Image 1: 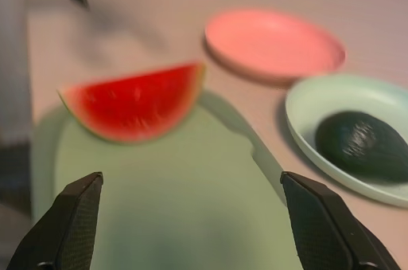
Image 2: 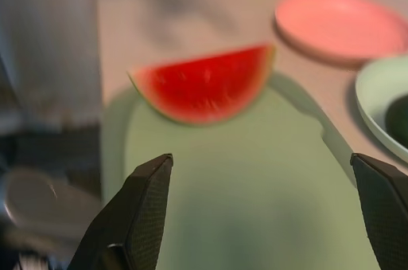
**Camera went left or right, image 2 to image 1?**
Right.

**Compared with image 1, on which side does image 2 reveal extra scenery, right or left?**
Left.

